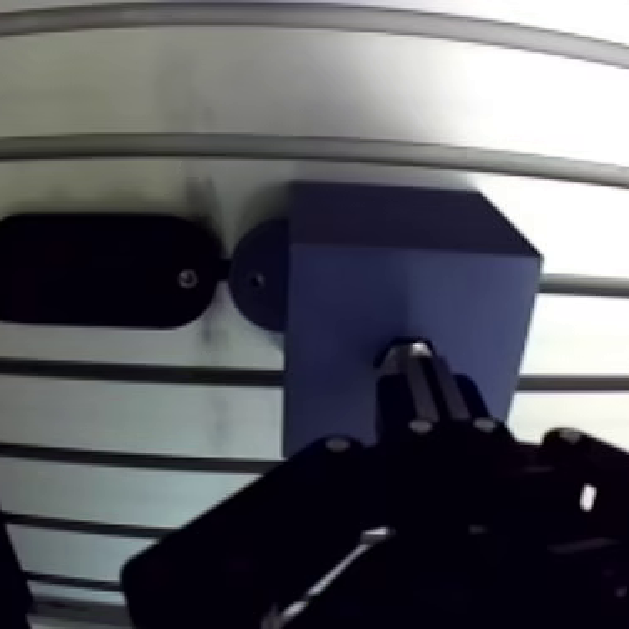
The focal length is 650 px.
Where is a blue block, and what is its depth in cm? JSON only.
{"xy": [412, 261], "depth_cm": 17.9}
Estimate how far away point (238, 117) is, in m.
0.226
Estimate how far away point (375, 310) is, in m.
0.185
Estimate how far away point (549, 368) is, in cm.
27.8
